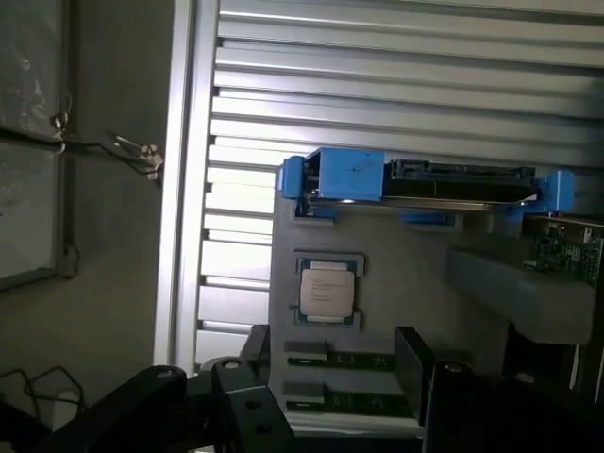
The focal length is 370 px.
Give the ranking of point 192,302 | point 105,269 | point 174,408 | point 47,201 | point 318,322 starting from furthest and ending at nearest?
point 105,269
point 47,201
point 192,302
point 318,322
point 174,408

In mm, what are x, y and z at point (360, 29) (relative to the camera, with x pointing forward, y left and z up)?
(301, -48, 164)

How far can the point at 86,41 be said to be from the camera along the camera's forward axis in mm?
1092

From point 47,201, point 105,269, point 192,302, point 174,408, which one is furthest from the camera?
point 105,269

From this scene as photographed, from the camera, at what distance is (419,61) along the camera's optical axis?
0.302 metres

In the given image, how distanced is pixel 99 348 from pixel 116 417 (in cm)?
130.6

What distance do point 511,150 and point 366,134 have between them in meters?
0.121

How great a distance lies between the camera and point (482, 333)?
30.6 centimetres

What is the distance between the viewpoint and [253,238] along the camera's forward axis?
316 millimetres

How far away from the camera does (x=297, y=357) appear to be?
292 millimetres

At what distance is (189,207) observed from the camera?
0.317m

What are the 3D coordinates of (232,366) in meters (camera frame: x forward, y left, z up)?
(0.109, 0.020, -0.040)

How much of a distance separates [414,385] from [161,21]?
1.251 metres

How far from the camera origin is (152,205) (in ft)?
3.727

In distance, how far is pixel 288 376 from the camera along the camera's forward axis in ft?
1.021

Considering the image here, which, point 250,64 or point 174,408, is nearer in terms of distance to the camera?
point 174,408

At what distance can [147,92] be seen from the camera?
109.0cm

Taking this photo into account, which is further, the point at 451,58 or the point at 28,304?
the point at 28,304

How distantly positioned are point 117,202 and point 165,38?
51.1 cm

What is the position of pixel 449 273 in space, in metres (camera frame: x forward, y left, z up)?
(0.295, -0.118, -0.034)

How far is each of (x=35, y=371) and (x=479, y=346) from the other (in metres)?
1.407

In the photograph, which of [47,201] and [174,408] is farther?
[47,201]

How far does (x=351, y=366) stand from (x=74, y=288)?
3.841 ft
